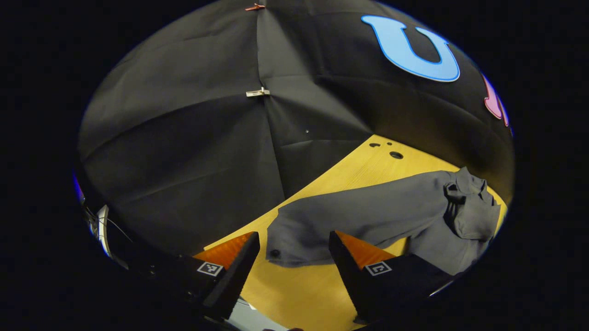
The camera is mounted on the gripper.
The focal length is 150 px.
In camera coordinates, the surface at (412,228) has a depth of 19.2 cm.
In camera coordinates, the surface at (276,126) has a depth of 61.8 cm.
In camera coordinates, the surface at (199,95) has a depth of 39.7 cm.
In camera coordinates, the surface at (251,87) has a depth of 50.7 cm.
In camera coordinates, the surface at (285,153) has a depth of 68.1 cm.
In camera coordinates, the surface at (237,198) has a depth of 64.4 cm.
